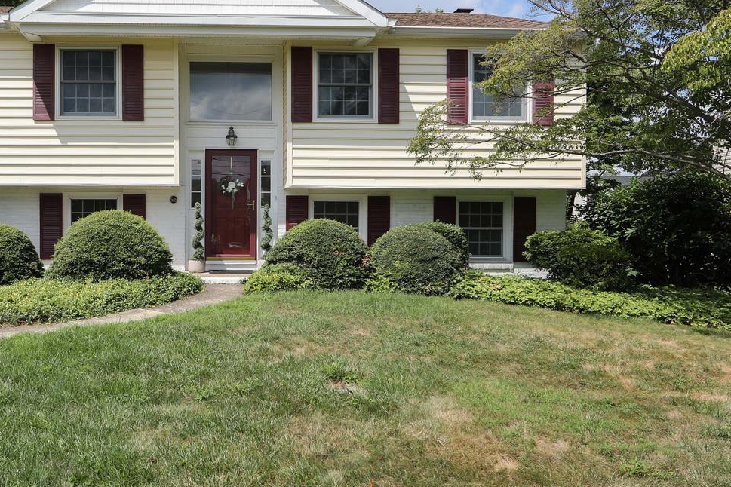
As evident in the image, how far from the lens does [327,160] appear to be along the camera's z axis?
40.1 ft

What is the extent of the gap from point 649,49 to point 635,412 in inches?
258

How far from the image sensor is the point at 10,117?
34.1 ft

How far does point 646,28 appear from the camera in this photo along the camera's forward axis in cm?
975

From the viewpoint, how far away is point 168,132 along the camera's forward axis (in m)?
11.2

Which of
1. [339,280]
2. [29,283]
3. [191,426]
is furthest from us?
[339,280]

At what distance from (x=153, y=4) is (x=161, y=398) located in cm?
935

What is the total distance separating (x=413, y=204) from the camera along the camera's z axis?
13.4 m

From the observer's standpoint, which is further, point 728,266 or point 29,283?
point 728,266

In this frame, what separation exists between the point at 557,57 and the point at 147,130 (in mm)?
7390

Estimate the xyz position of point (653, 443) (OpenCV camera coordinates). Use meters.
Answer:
(1.84, 1.37, 4.57)

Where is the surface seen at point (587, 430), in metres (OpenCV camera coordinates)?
(1.46, 1.34, 4.65)

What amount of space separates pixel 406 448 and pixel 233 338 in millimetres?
2719

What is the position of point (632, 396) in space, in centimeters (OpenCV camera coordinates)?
(213, 132, 569)

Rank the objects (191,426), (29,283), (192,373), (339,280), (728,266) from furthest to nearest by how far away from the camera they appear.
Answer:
(728,266), (339,280), (29,283), (192,373), (191,426)

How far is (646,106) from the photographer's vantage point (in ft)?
34.7

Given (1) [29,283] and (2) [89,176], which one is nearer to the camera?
(1) [29,283]

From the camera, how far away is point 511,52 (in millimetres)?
10426

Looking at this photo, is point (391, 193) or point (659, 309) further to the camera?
point (391, 193)

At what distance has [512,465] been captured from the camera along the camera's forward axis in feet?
12.7

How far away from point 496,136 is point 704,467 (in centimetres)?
727

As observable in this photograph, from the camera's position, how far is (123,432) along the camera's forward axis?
3.47 metres

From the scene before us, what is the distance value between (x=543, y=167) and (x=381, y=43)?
14.0 ft
